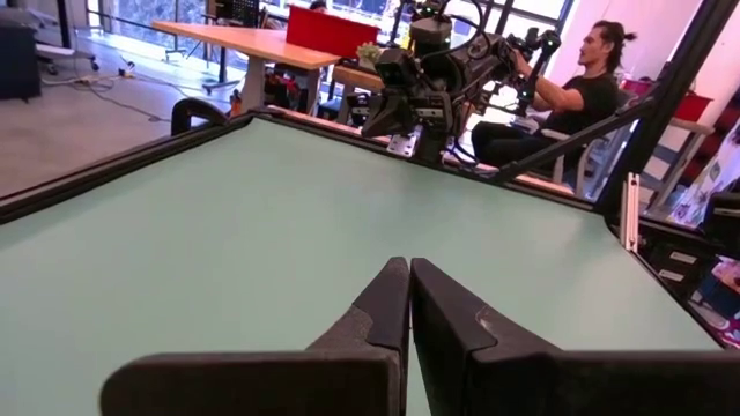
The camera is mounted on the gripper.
Estimate, in the real 3D scene, the distance from point (65,210) to point (185,276). 0.16 m
Ranking point (525,198) and point (65,210) by distance from the camera, which comes out farther? Point (525,198)
Please report the distance between the lens and point (137,344). 0.25 m
What's the distance from my viewpoint to point (185,276)? 0.32 m
How long would a straight line from point (653,46) to point (137,344) be? 3.83 m
How far away from the viewer does point (69,277) sit? 0.29 m
